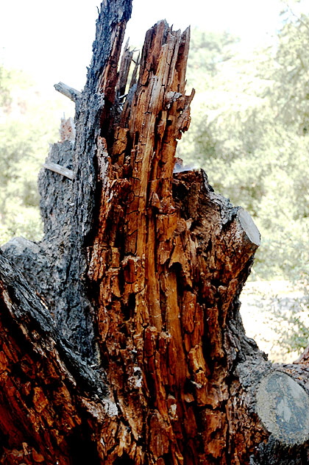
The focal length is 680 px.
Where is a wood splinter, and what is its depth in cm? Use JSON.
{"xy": [59, 169], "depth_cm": 185.8}
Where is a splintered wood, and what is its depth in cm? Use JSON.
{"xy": [161, 275], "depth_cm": 160.0}
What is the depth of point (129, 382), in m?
1.524
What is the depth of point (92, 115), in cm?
162.2
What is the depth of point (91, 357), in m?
1.549
